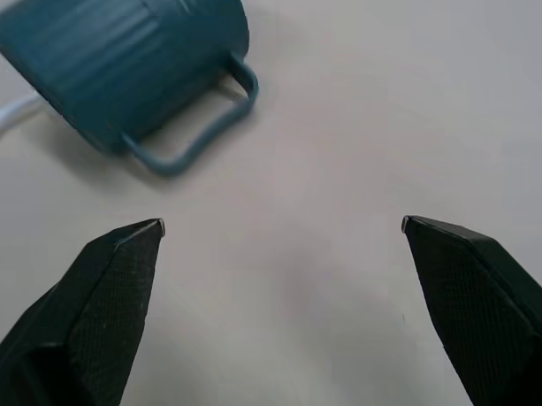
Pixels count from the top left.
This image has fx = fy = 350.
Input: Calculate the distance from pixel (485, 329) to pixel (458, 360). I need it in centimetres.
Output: 1.3cm
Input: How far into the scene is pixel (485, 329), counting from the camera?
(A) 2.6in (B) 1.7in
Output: (A) 2.6in
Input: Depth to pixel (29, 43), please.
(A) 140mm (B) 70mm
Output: (A) 140mm
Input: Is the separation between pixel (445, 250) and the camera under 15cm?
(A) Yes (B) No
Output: (A) Yes
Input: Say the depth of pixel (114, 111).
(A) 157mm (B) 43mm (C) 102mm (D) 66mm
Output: (A) 157mm
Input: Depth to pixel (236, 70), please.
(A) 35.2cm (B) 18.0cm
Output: (B) 18.0cm
